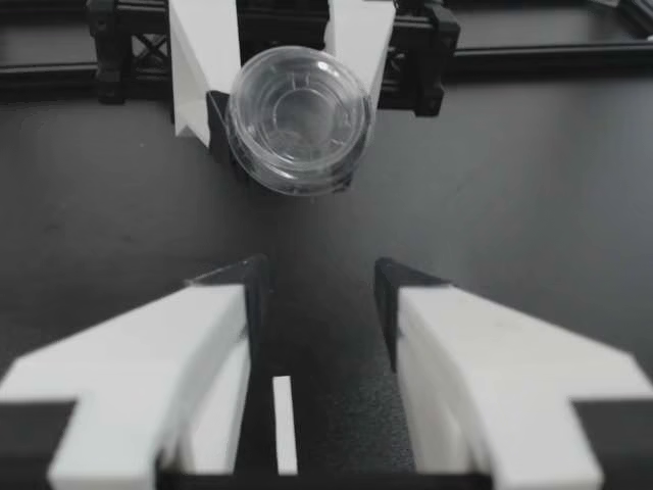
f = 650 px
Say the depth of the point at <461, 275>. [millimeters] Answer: 407 millimeters.
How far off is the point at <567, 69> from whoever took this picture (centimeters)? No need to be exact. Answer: 60 centimeters.
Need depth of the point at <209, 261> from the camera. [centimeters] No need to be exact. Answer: 41 centimeters.
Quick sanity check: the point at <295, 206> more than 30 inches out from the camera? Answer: No.
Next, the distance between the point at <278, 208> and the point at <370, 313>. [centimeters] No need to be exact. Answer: 11 centimeters.
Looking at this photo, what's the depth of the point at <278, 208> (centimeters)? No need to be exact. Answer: 45 centimeters.
